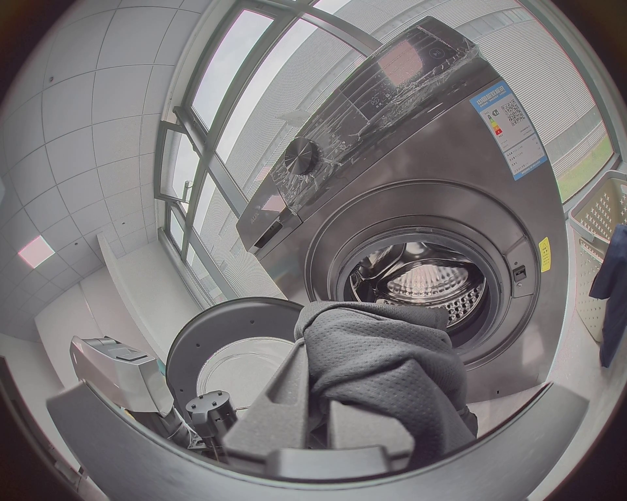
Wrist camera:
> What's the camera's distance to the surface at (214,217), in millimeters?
Somewhere near 1852 mm.
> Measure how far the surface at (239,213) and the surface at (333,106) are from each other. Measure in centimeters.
Around 137.6 cm, point to point.
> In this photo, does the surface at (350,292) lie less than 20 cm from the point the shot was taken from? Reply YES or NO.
NO
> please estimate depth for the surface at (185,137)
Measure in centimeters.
Its depth is about 150.9 cm.
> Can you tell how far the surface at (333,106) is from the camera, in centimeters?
Roughly 19.2 cm.
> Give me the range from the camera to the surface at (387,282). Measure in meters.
About 0.624 m from the camera.
